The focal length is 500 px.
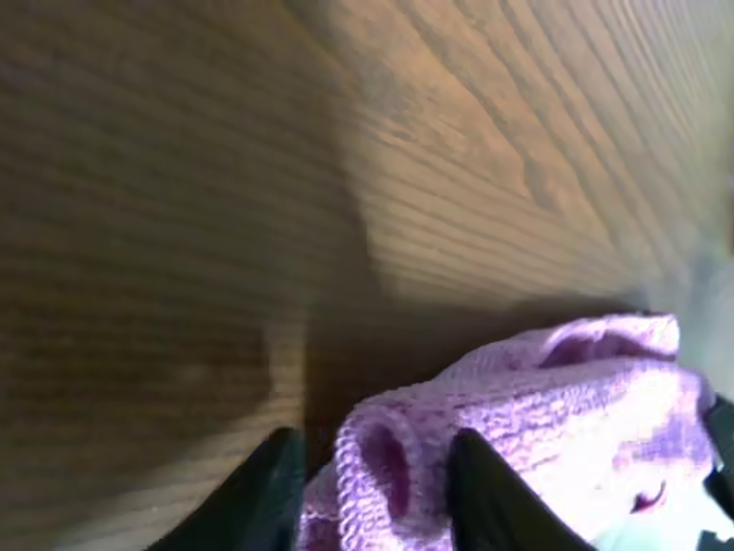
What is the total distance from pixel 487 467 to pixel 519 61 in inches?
4.90

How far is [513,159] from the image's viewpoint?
0.159 m

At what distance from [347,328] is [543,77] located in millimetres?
108

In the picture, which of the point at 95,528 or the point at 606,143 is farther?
the point at 606,143

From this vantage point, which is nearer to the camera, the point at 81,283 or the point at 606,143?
the point at 81,283

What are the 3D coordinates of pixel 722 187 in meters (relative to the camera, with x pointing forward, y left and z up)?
(0.389, -0.283, 0.070)

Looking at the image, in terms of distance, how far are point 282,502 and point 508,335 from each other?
0.398ft

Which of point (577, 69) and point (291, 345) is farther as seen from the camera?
point (577, 69)

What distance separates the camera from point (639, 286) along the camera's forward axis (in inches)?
11.17

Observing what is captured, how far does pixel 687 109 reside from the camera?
28.2 centimetres

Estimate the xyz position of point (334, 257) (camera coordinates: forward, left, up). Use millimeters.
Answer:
(113, 7, 4)

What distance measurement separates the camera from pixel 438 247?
5.51 inches

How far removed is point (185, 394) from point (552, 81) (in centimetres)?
15.1

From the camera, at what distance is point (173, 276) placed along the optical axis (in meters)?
0.087

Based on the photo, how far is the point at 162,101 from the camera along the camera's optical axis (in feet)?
0.263

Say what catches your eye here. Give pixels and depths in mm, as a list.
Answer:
- cloth (568, 400): 145 mm

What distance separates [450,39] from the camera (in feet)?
0.415

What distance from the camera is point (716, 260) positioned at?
1.405 feet
